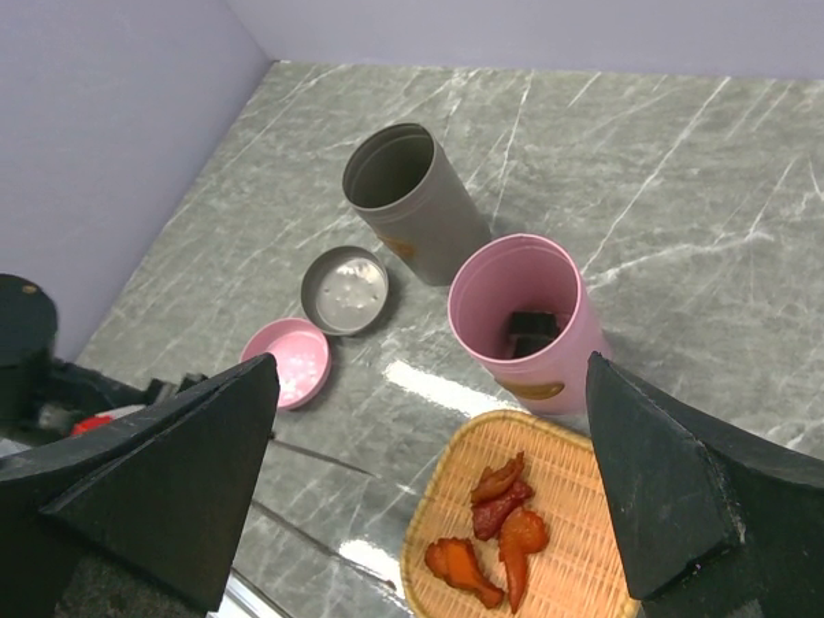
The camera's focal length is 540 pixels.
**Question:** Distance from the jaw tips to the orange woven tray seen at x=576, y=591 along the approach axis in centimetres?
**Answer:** 1.5 cm

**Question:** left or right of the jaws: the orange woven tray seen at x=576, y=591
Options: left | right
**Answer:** right

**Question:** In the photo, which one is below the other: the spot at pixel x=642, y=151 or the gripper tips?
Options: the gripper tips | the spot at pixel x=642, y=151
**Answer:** the gripper tips

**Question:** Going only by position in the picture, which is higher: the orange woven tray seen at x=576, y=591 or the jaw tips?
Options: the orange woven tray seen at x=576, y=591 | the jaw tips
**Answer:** the jaw tips

